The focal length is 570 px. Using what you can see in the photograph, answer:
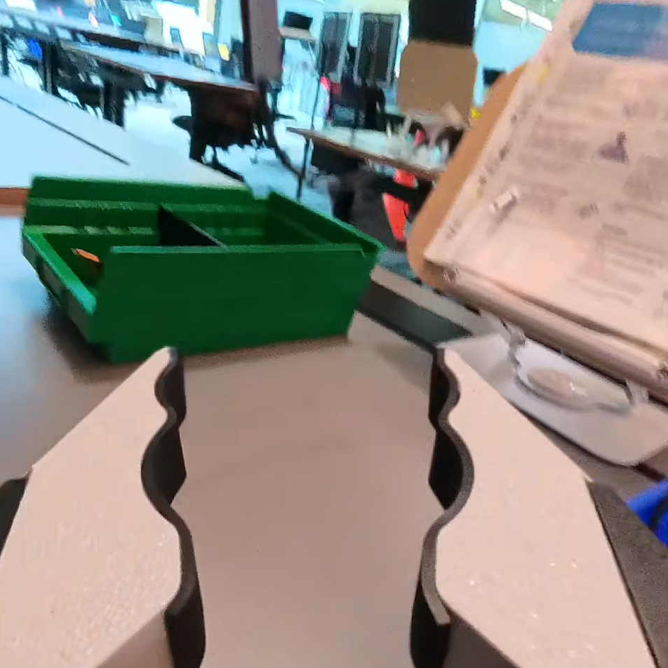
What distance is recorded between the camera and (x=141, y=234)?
24.71 inches

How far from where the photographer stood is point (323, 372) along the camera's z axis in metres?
0.533

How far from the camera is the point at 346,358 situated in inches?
22.51

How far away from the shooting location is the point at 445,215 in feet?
1.866

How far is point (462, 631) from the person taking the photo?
0.214 feet

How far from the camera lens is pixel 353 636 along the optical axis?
275 mm

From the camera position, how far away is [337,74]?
3147 mm
